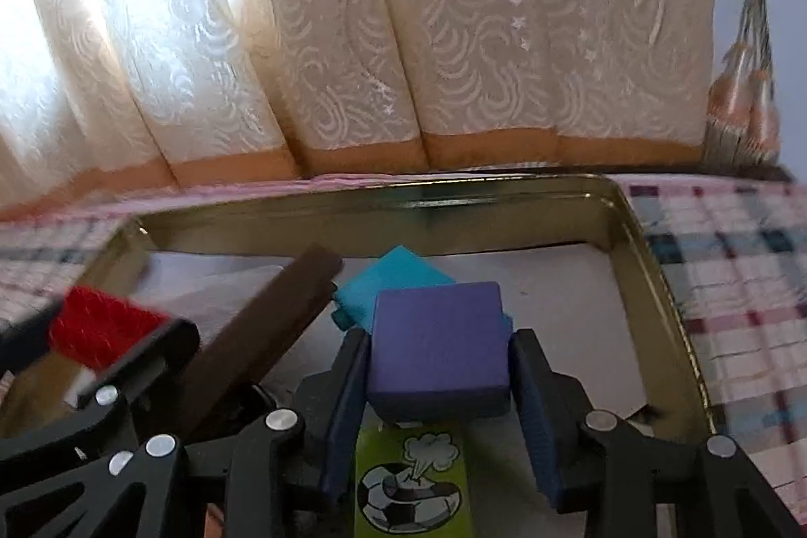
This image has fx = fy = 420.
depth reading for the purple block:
0.106 m.
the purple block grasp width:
0.037 m.
